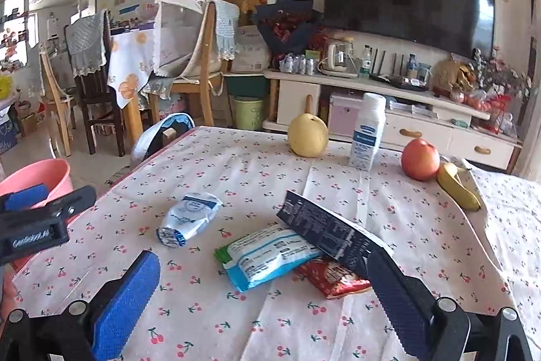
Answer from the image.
<question>To set a sponge in the same half of the image as the apple, should the robot put it in the right or left half?
A: left
B: right</question>
<answer>B</answer>
<question>A laser rangefinder at the camera fires one pulse that strikes both the blue-and-white packet seen at [268, 255] and the white bottle seen at [368, 131]. Does the reflection off the blue-and-white packet seen at [268, 255] come back earlier?
A: no
B: yes</question>
<answer>B</answer>
<question>Suppose the pear stays put and the apple gets nudged toward it. Seen from the camera, does the apple slide left or right?
A: left
B: right</question>
<answer>A</answer>
<question>If this photo were rotated a full 360 degrees, would the crumpled white-and-blue pouch end up to the left or right of the red wrapper?
A: right
B: left</question>
<answer>B</answer>
<question>The arm sets a ruler down so it separates the banana from the white bottle seen at [368, 131]. Which side of the ruler is the banana on in the image, right or left?
A: left
B: right</question>
<answer>B</answer>
<question>Of right or left, which half of the picture lacks the banana?
A: right
B: left</question>
<answer>B</answer>
